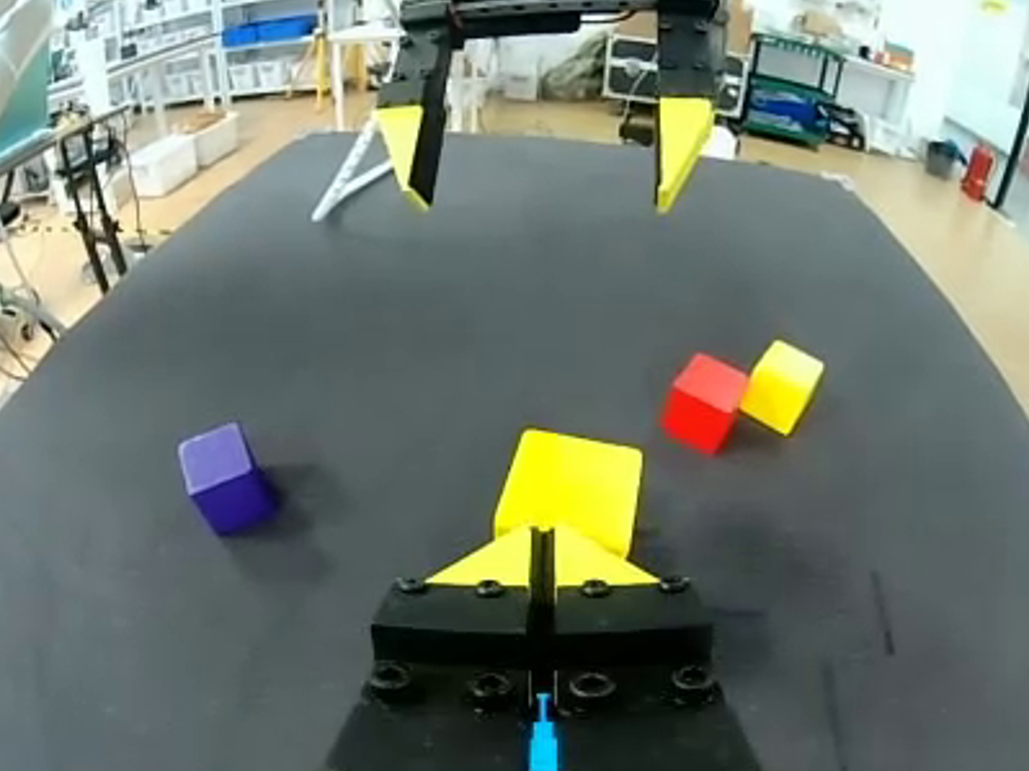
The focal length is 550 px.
Question: If the image were rotated 90 degrees counterclockwise, would the purple cube at pixel (228, 486) be above or below the yellow cube at pixel (785, 377)?
Answer: below

Question: Which piece, left or right, would the purple cube at pixel (228, 486) land in if the picture were sliced top to bottom at a point between the red cube at pixel (705, 400) and the purple cube at pixel (228, 486)?
Answer: left

Question: Of right or left, which half of the picture lacks the yellow cube at pixel (785, 377)?
Answer: left

